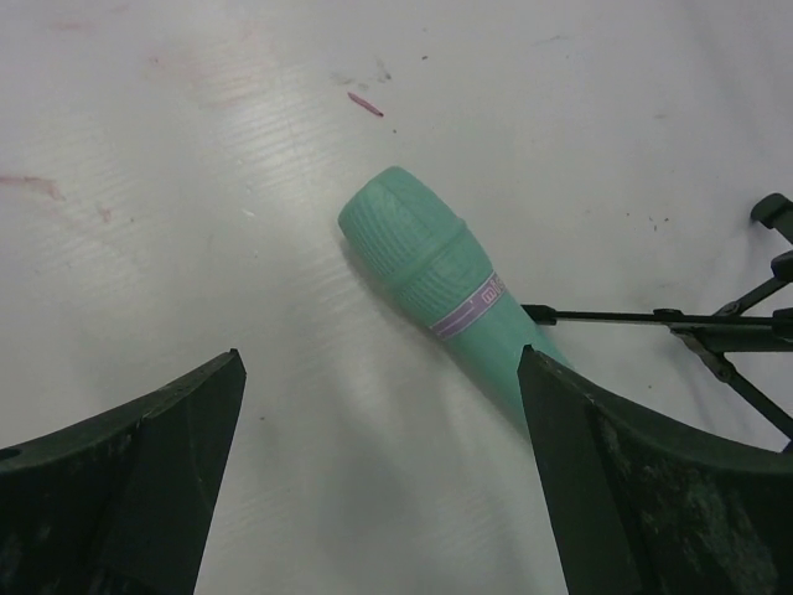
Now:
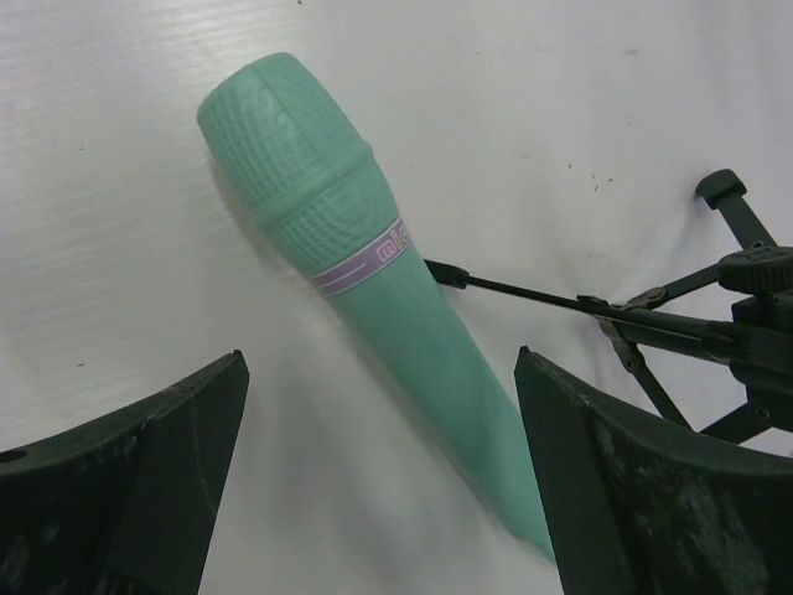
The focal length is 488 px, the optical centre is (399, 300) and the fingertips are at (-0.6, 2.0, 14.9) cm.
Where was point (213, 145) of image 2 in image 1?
[352, 237]
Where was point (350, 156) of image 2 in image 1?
[451, 229]
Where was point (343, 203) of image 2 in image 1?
[452, 263]
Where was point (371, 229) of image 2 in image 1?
[475, 280]
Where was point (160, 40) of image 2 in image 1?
[305, 174]
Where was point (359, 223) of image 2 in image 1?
[466, 276]
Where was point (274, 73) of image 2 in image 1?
[392, 180]
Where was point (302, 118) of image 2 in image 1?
[415, 207]
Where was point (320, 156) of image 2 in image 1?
[431, 232]
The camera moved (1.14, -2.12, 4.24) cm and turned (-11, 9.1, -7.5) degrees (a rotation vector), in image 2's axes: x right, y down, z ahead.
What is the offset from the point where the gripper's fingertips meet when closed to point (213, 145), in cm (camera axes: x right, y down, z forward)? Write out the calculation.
Match in image 1: (352, 237)
Lens distortion: small
Corrected for the turn = (352, 237) rotated by (11, -9.1, 7.5) degrees = (284, 123)
Disparity in x = 284 - 213 = 71 px
Pixels from centre = 284 - 399 = -115 px
Depth = (focal length * move right - pixels from centre * move ahead) / disparity = (488 * 1.14 - (-115) * 4.24) / 71 = (556.32 - (-487.6)) / 71 = 1043.92 / 71 = 14.7 cm
Right of the camera = (x - centre x) * depth / focal length = (213 - 399) * 14.7 / 488 = -5.6 cm
Down from the camera = (y - centre y) * depth / focal length = (145 - 300) * 14.7 / 488 = -4.7 cm
Offset = (right, down, depth) - fingertips = (-5.6, -4.7, 14.7) - (-0.6, 2.0, 14.9) = (-5.0, -6.7, -0.2) cm
Would closing now pinch that exact spot? no
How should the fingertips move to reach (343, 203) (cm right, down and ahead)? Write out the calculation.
Match in image 1: (452, 263)
Lens distortion: small
Corrected for the turn = (452, 263) rotated by (11, -9.1, 7.5) degrees = (385, 169)
Disparity in x = 385 - 343 = 42 px
Pixels from centre = 385 - 399 = -14 px
Depth = (focal length * move right - pixels from centre * move ahead) / disparity = (488 * 1.14 - (-14) * 4.24) / 42 = (556.32 - (-59.36)) / 42 = 615.68 / 42 = 14.7 cm
Right of the camera = (x - centre x) * depth / focal length = (343 - 399) * 14.7 / 488 = -1.7 cm
Down from the camera = (y - centre y) * depth / focal length = (203 - 300) * 14.7 / 488 = -2.9 cm
Offset = (right, down, depth) - fingertips = (-1.7, -2.9, 14.7) - (-0.6, 2.0, 14.9) = (-1.1, -4.9, -0.2) cm
Would closing now pinch that exact spot? no
